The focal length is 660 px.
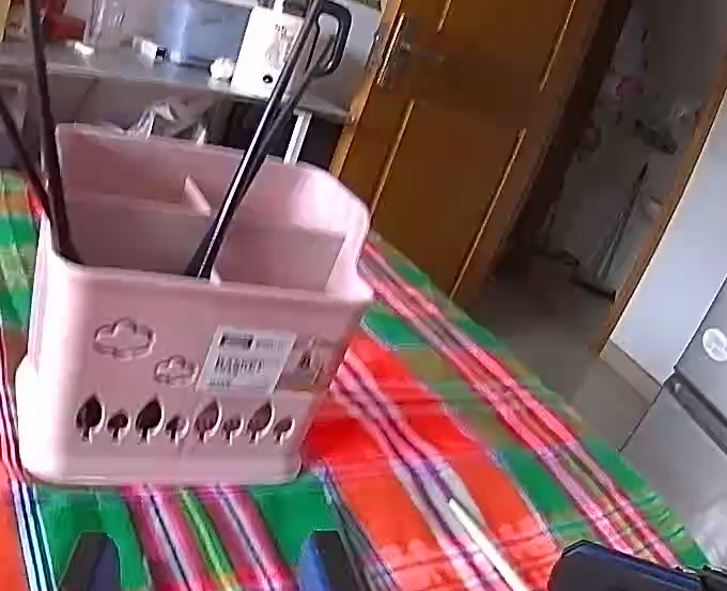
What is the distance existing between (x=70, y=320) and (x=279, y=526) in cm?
14.2

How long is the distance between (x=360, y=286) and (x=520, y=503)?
0.616 feet

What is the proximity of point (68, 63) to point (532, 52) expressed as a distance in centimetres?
123.3

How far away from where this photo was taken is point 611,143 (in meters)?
3.707

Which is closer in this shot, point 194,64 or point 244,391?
point 244,391

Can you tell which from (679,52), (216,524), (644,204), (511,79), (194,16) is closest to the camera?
(216,524)

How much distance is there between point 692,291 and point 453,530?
2790 millimetres

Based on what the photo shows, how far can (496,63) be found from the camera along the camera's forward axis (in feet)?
5.434

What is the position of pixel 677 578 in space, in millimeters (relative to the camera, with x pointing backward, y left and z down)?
(-187, -110, 87)

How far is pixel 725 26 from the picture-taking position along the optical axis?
279.7 centimetres

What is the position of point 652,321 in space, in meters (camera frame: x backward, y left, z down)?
(-2.874, -1.367, 0.080)

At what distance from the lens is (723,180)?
8.534 ft

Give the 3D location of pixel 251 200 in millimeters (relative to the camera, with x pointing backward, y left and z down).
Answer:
(-348, 59, -51)

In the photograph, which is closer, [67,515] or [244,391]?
[67,515]

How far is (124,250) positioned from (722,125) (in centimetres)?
300.3

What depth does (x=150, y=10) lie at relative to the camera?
58.51 inches

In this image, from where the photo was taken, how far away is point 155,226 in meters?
0.280

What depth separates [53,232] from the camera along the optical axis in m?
0.232

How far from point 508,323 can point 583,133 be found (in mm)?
1330

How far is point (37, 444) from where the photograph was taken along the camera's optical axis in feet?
0.871

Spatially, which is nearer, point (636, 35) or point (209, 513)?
point (209, 513)

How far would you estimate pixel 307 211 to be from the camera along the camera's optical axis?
1.163 ft

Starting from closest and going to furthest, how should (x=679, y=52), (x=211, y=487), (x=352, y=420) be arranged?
1. (x=211, y=487)
2. (x=352, y=420)
3. (x=679, y=52)
